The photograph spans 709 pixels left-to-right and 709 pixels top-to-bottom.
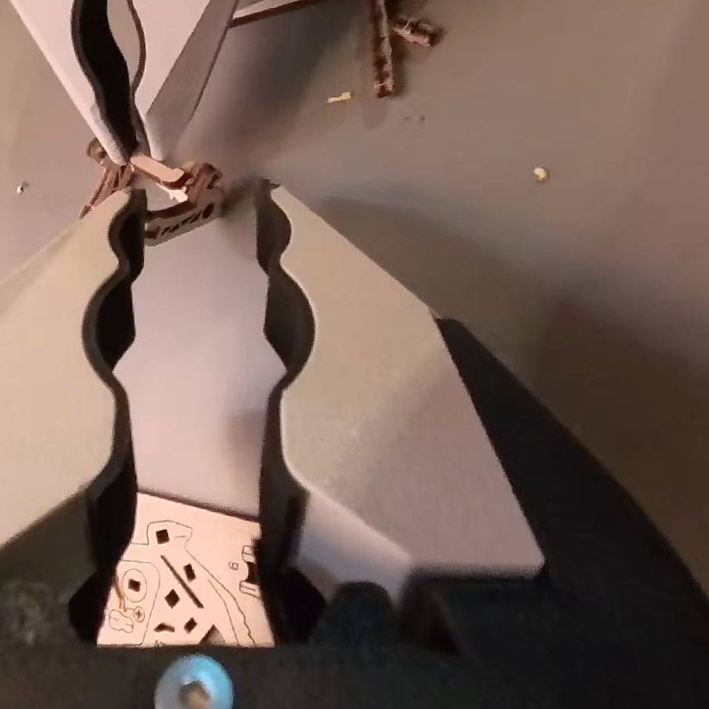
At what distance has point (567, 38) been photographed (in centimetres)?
14.6

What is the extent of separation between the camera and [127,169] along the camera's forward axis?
170mm

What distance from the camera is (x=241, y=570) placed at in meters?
0.160

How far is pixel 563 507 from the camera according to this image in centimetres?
7.8

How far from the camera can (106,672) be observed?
52mm

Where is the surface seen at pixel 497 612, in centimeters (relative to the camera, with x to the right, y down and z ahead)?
(1.2, 2.3, 6.8)

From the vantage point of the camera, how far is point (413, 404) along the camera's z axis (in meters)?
0.086

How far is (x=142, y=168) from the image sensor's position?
15.0 cm

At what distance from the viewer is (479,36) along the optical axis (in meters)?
0.152

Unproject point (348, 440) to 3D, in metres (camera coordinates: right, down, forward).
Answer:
(-0.002, 0.010, 0.079)

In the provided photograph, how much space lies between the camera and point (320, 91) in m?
0.163

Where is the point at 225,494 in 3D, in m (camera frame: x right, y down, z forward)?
(-0.034, 0.035, 0.165)
